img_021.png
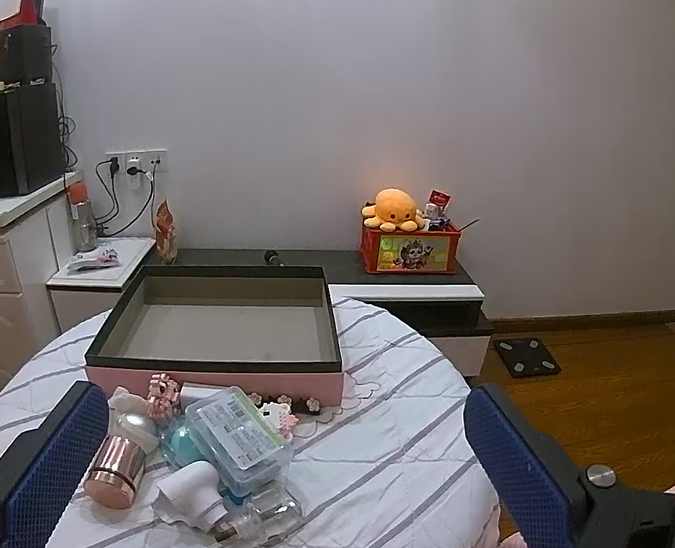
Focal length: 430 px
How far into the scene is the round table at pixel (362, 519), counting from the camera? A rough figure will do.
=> 1 foot
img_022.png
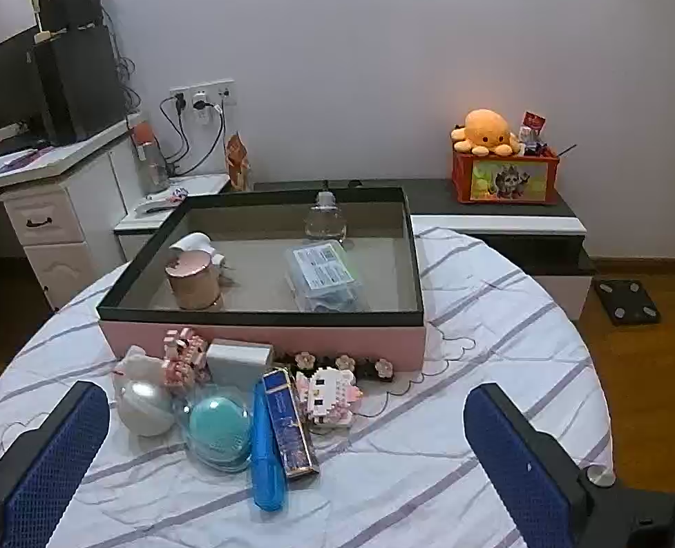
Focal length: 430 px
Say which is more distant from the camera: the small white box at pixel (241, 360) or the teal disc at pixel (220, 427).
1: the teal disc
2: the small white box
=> 2
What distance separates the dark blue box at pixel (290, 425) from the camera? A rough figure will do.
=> 1 foot
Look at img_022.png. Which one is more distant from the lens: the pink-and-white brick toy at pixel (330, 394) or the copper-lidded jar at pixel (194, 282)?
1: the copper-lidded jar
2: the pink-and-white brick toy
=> 1
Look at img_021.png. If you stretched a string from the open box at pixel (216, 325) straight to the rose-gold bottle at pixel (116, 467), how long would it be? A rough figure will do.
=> 1 foot
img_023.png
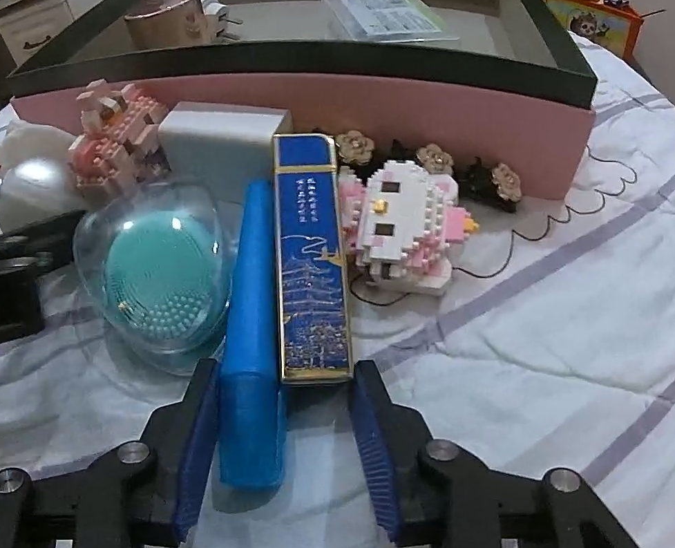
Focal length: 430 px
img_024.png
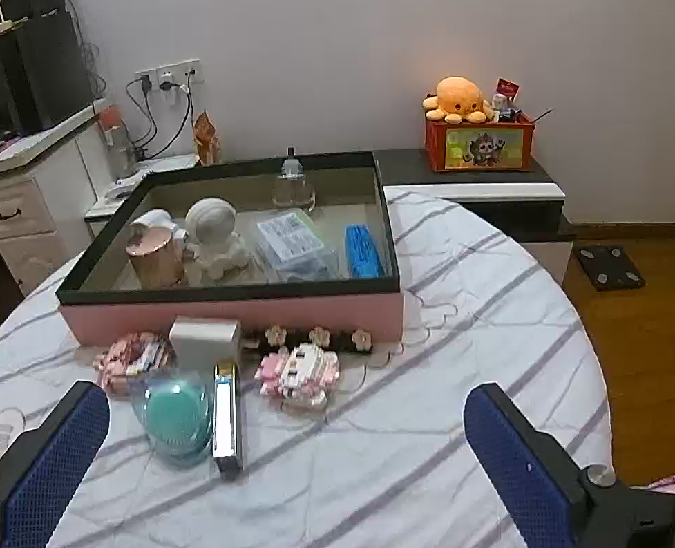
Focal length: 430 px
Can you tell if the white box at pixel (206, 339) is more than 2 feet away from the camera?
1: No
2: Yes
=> 1
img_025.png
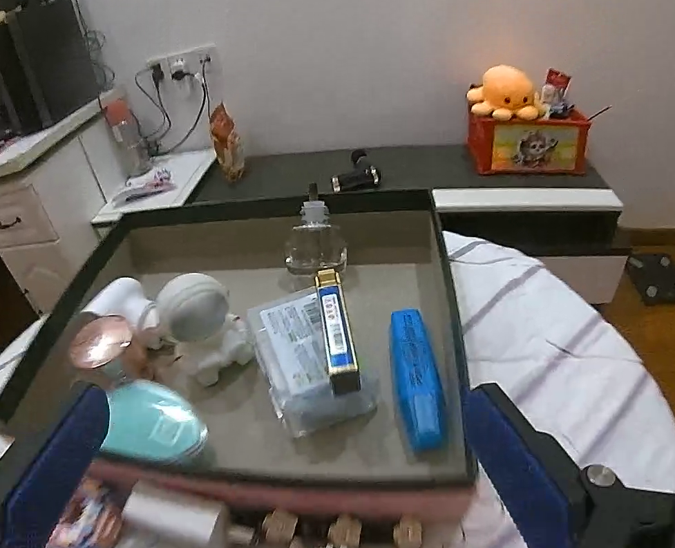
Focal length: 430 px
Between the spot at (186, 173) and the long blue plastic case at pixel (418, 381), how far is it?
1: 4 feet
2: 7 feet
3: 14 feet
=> 1
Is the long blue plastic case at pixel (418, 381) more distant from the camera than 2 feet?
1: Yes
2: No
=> 2
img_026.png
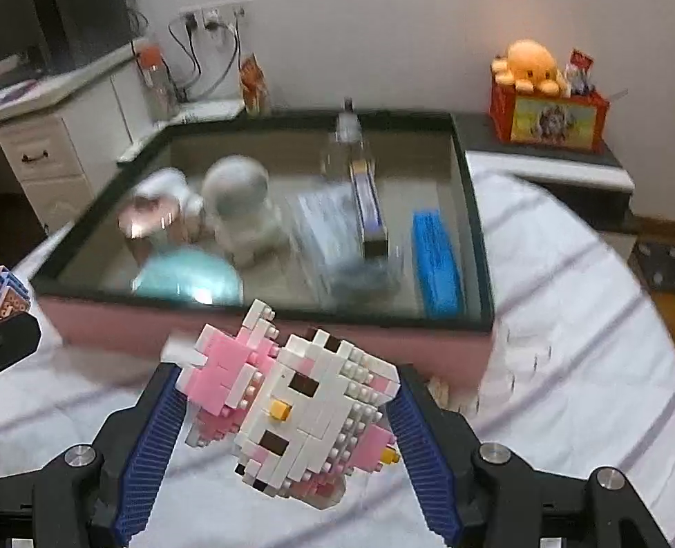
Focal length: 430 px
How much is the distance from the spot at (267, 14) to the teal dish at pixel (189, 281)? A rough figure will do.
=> 4 feet
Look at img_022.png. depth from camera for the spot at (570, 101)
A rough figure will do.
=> 4 feet
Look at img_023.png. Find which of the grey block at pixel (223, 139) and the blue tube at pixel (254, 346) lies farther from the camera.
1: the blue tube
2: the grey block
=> 2
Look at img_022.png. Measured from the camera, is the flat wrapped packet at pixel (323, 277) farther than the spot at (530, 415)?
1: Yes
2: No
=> 1
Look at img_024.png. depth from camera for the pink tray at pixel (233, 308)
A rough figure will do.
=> 1 foot
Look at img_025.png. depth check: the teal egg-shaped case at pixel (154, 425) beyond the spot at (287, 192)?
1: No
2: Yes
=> 1
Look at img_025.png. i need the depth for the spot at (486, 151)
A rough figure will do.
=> 3 feet
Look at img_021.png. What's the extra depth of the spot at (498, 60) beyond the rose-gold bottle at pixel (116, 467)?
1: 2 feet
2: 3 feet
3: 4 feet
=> 3
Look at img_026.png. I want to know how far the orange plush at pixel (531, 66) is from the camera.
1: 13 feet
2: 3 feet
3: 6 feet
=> 2
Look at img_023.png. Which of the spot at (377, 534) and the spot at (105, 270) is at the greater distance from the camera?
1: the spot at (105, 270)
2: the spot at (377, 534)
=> 1
